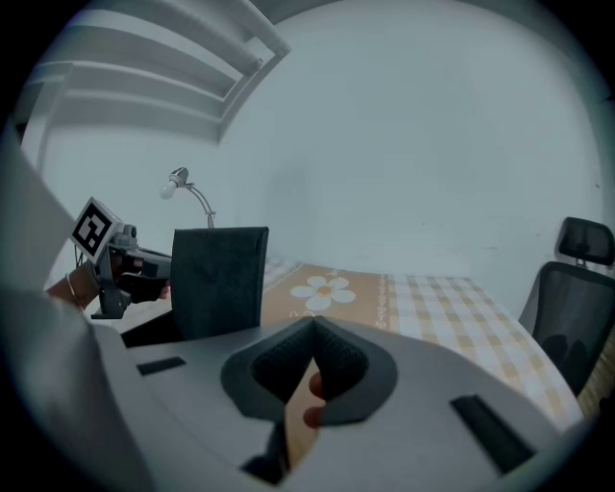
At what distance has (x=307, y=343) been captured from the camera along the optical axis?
0.295 feet

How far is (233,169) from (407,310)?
94.7 cm

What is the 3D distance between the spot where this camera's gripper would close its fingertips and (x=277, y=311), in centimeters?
24.0

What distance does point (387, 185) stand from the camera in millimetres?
416

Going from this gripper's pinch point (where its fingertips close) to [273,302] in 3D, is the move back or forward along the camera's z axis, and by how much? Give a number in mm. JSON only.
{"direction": "forward", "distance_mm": 240}

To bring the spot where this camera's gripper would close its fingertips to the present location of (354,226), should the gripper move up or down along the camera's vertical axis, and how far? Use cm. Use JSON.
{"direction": "up", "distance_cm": 11.6}

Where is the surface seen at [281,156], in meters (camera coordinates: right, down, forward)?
(-0.129, -0.373, 0.549)

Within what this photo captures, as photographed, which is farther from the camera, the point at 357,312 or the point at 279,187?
the point at 279,187

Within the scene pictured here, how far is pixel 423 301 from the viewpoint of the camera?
0.967 ft

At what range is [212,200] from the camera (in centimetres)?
74.5

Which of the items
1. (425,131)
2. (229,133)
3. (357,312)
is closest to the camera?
(357,312)

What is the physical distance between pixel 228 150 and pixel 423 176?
0.942m

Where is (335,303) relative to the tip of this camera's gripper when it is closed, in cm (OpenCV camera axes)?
(6.6, 9.1, 22.9)

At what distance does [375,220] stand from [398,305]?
0.899 ft

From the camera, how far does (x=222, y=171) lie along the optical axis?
721 millimetres

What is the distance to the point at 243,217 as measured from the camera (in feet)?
2.324

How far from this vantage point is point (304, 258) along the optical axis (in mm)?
603

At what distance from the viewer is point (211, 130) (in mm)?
652

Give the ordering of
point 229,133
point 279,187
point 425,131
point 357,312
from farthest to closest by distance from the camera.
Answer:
point 229,133
point 279,187
point 425,131
point 357,312

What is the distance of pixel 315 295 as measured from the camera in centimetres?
37.3

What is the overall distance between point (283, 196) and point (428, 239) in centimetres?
56.0

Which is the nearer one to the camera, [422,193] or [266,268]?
[422,193]

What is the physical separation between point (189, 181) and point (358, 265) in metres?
0.941

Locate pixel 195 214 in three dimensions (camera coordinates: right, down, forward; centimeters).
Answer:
(-63.9, -16.3, 66.3)

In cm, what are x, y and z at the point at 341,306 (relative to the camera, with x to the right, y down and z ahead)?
(7.1, 14.6, 32.2)

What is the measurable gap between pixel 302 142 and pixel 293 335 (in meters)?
0.621

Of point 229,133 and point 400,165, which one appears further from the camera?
point 229,133
